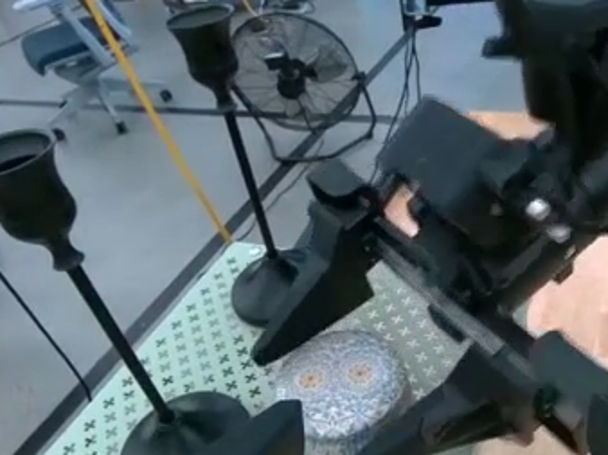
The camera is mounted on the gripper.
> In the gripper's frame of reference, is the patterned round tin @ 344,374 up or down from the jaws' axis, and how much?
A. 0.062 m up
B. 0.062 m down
B
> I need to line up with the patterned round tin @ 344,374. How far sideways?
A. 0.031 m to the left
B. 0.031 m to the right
A
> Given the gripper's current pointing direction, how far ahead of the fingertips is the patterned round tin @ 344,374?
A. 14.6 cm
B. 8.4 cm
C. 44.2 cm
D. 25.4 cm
A
